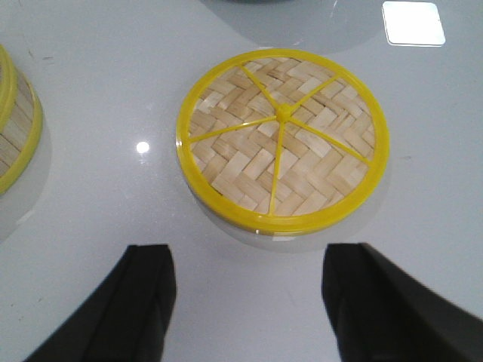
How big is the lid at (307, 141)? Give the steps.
Physical size ≈ 21.6 cm
Opposite edges: (176, 141), (388, 141)
Size in the image = 388 − 176 = 212 px
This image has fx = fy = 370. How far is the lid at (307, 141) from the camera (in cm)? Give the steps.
Distance from the camera = focal length × physical size / size in the image = 370 × 21.6 / 212 = 37.7 cm
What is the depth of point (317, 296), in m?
0.333
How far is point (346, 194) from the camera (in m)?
0.352
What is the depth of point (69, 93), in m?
0.426
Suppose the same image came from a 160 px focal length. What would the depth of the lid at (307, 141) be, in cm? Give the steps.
Distance from the camera = focal length × physical size / size in the image = 160 × 21.6 / 212 = 16.3 cm
